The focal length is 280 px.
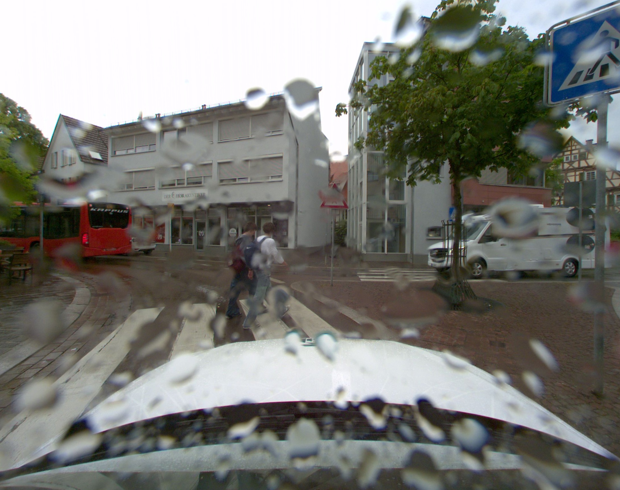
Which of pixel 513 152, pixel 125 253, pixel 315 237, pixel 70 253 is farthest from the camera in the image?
pixel 315 237

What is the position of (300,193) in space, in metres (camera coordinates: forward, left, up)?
(17.51, 0.62, 3.27)

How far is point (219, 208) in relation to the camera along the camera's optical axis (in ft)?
65.8

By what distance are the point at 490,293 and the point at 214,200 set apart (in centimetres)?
1557

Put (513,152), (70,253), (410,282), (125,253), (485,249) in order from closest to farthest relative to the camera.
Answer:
(513,152), (410,282), (485,249), (70,253), (125,253)

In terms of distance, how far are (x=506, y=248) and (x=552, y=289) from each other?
9.86 m

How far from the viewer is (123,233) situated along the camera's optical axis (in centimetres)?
1446

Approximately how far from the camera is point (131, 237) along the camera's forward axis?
14.9m

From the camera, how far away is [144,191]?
1968 centimetres

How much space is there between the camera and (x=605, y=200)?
31.4 meters

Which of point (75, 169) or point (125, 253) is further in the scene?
point (75, 169)

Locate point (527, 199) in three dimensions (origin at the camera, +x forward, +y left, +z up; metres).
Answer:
(16.68, -13.21, 2.74)

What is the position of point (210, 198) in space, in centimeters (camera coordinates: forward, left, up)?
(1770, 645, 302)

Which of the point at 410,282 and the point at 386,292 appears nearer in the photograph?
the point at 386,292

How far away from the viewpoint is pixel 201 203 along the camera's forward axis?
1793cm

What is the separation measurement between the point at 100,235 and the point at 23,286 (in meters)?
6.52

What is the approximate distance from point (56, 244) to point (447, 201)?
2067 centimetres

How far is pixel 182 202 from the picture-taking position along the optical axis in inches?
665

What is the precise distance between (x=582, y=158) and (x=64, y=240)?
49266 millimetres

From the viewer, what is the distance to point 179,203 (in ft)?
61.0

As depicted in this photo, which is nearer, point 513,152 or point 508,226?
point 513,152

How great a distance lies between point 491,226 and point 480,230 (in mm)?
967

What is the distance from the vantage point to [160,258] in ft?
53.1
